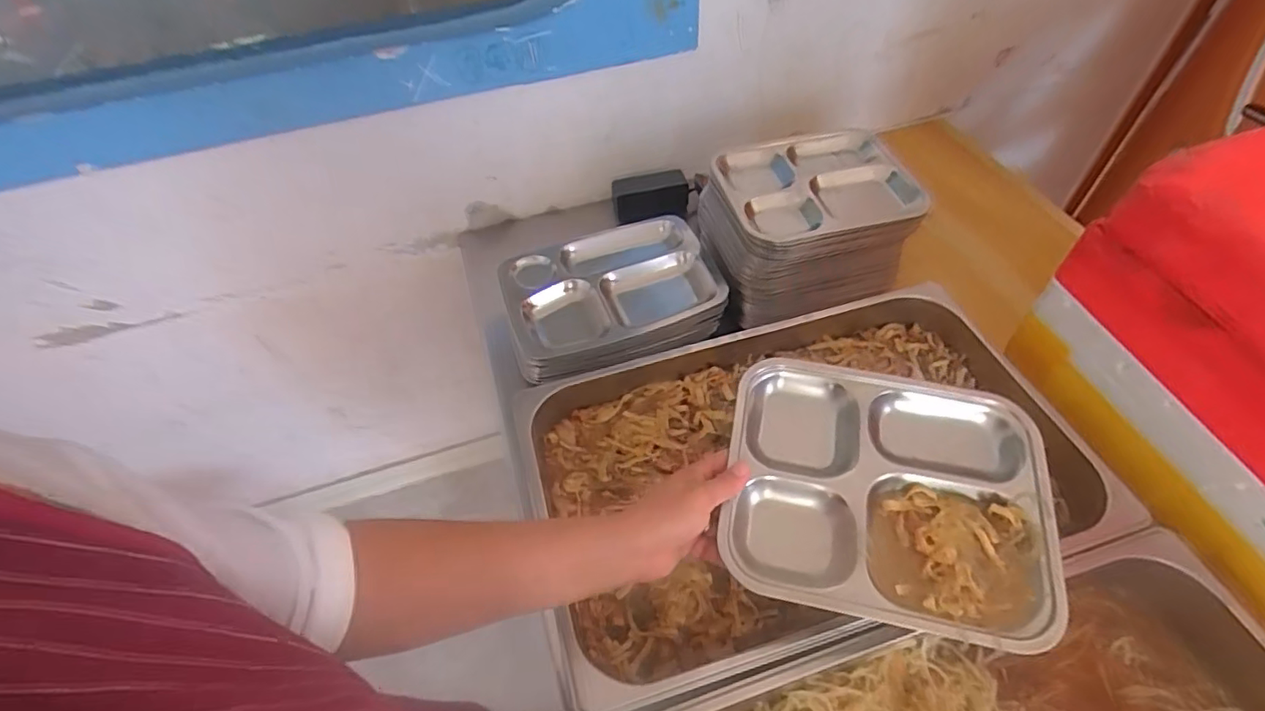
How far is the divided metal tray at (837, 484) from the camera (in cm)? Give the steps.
Endpoints: (719, 512), (1063, 571)
Real size: about 28.2 cm
Size in the image = sqrt((1063 - 719)^2 + (571 - 512)^2) = 349 px
Focal length: about 580 px
Distance from the camera = focal length * real size / size in the image = 580 * 28.2 / 349 = 46.9 cm
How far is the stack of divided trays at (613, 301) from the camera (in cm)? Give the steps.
Endpoints: (509, 324), (716, 267)
Real size: about 29.8 cm
Size in the image = sqrt((716 - 509)^2 + (324 - 267)^2) = 215 px
Distance from the camera = focal length * real size / size in the image = 580 * 29.8 / 215 = 80.4 cm
